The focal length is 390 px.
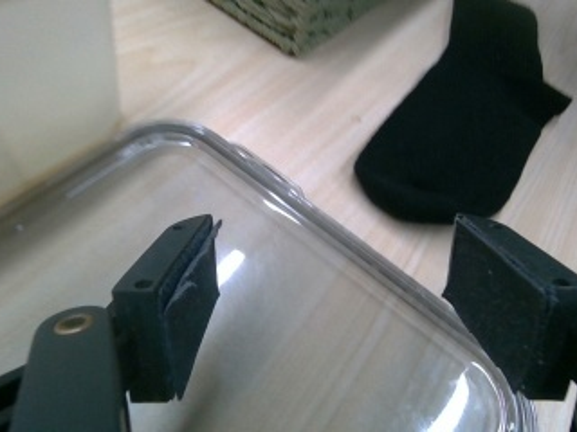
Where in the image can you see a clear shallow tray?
[293, 197]

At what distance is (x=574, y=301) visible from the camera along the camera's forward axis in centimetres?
6.7

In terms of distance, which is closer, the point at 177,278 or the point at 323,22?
the point at 177,278

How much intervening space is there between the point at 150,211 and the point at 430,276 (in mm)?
123

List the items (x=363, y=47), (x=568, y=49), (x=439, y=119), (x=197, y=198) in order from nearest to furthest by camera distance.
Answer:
1. (x=197, y=198)
2. (x=439, y=119)
3. (x=363, y=47)
4. (x=568, y=49)

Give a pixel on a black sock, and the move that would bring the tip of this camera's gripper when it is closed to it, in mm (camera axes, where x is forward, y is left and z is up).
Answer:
[464, 126], offset (113, -91, 60)

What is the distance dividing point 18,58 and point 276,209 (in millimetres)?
103

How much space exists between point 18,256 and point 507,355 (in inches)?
6.05

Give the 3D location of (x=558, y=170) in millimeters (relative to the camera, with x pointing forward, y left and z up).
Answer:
(232, -164, 28)

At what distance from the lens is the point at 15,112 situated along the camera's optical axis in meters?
0.12

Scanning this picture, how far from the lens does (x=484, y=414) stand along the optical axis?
145 millimetres

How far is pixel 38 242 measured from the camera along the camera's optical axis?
144mm

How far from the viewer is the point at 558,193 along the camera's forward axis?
22.1cm

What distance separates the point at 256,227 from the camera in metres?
0.17

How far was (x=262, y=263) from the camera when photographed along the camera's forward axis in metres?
0.16

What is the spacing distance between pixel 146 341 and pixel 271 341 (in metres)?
0.08

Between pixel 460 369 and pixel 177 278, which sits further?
pixel 460 369

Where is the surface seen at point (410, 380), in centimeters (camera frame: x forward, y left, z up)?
(14.7, -4.6, -6.2)

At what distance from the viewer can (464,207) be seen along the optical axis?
19.0 centimetres
